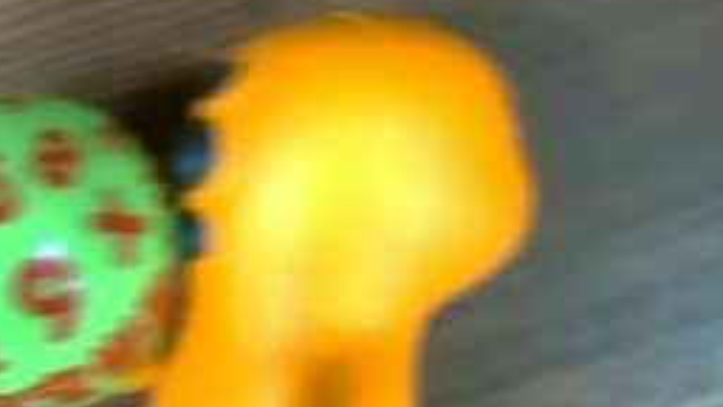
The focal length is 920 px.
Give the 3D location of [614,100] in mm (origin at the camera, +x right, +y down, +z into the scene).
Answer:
(59, -24, 230)

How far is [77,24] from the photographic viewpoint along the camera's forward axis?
0.209 metres

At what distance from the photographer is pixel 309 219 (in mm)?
159

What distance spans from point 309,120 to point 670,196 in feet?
0.371

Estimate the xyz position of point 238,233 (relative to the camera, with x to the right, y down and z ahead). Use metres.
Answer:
(-0.022, 0.005, 0.162)

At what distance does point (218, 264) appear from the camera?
16.4 centimetres

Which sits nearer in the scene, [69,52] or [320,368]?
[320,368]

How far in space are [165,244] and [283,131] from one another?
0.104ft

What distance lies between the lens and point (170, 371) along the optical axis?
0.557ft

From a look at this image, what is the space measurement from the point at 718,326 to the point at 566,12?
0.086 m

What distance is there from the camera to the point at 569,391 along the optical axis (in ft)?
0.767

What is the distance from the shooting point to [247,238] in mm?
161

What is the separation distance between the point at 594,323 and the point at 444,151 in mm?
92

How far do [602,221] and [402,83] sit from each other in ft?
0.298

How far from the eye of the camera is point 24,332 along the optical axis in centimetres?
14.9

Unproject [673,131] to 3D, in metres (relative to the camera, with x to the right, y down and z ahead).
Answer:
(0.074, -0.017, 0.233)

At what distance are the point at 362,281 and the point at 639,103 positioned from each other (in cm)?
10.3

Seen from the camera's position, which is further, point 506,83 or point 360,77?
point 506,83

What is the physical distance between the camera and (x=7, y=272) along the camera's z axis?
0.480 feet

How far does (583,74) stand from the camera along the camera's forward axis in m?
0.228
